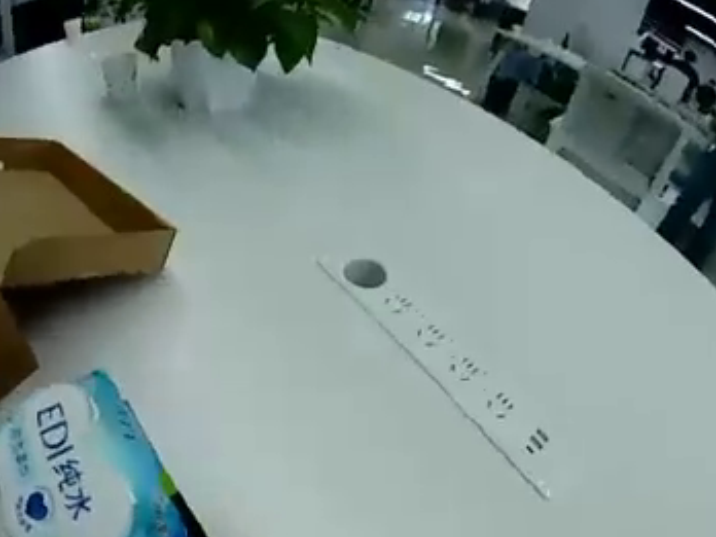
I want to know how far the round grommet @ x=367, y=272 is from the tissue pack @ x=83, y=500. I'd say 0.310 m.
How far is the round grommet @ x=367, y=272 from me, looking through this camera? Looks like 0.412 m.
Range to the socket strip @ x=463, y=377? 0.339 m, roughly.
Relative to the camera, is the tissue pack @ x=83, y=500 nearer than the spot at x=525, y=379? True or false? True.
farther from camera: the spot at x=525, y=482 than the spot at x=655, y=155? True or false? False.
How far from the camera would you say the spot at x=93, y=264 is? Looks like 0.289 m.
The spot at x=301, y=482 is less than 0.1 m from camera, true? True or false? False.
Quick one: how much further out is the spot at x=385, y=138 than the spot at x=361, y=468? Around 0.392 m deeper.
